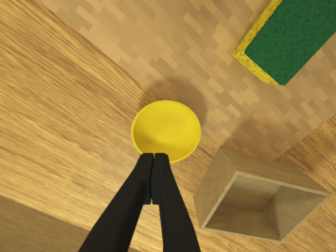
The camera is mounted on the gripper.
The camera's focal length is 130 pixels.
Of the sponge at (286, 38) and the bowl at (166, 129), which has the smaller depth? The sponge.
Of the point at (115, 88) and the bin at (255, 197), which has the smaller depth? The point at (115, 88).
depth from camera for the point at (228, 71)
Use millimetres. 183 mm.
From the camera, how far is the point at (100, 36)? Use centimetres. 16.4 cm.
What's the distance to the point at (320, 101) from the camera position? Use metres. 0.202 m.
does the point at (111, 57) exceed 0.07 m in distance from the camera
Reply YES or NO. YES.
